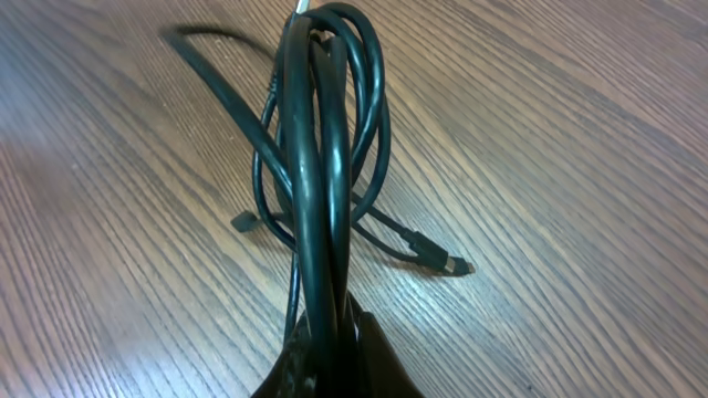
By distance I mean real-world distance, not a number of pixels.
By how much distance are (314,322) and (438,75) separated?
0.858 ft

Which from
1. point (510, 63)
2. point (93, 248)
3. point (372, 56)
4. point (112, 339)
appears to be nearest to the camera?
point (372, 56)

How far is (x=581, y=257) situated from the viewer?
0.233m

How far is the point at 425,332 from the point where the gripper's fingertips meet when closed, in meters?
0.147

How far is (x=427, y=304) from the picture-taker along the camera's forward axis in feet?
0.754

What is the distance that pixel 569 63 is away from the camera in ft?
0.922

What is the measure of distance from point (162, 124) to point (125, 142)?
32 mm

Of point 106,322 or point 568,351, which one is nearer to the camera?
point 568,351

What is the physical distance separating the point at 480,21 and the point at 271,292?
273 mm

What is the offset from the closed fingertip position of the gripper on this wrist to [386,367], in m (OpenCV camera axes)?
(0.007, -0.004, -0.031)

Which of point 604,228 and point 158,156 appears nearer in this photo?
point 604,228

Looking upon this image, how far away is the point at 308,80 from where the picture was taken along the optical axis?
7.1 centimetres

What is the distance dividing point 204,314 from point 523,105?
0.900ft

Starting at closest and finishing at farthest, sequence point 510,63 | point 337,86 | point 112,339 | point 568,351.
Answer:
point 337,86 → point 568,351 → point 112,339 → point 510,63

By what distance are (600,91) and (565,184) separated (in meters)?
0.085

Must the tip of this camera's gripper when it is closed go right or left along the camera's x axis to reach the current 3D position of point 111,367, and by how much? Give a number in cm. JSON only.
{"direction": "left", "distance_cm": 15.5}

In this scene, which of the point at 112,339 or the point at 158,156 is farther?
the point at 158,156

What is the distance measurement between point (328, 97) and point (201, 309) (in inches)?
8.42

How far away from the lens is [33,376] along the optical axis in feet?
0.760

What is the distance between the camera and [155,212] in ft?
0.863

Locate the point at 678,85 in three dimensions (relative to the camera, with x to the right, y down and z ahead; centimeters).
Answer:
(24.8, -8.4, 26.9)

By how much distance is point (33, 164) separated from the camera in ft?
0.931

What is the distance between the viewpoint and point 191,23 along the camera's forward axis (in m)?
0.320

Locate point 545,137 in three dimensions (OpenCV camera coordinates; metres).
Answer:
(0.143, -0.044, 0.262)

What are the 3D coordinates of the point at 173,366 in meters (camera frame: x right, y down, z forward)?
(-0.114, 0.108, 0.228)

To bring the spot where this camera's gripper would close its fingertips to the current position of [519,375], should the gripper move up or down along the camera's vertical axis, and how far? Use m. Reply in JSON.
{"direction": "down", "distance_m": 0.072}

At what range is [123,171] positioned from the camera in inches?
10.87
